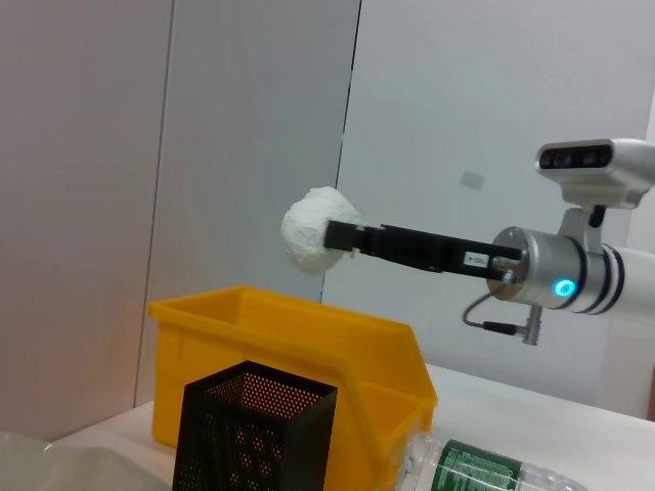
Operator: What is the distance between the camera and pixel (602, 114)?
Options: 47cm | 27cm | 142cm | 81cm
Robot: 81cm
Operator: What is the distance between the camera and pixel (206, 169)?
Options: 64cm | 31cm
Robot: 64cm
Operator: What is the distance between the camera and pixel (539, 432)?
Options: 48cm | 135cm | 68cm | 95cm
Robot: 68cm
Operator: What is the distance between the camera and pixel (331, 464)?
Options: 46cm | 186cm | 377cm | 92cm
Robot: 46cm
Operator: What is the distance between the camera and pixel (417, 134)?
Options: 64cm | 46cm | 126cm | 90cm
Robot: 90cm
Operator: What is the distance between the camera and pixel (83, 296)?
Options: 6cm | 52cm | 12cm | 25cm
Robot: 52cm
Operator: What depth does the camera see pixel (440, 307) at?
Options: 90cm | 37cm | 58cm | 23cm
Robot: 90cm
Operator: Tell me the distance between pixel (539, 432) and pixel (417, 134).
Options: 90cm | 385cm | 44cm | 186cm
Robot: 44cm
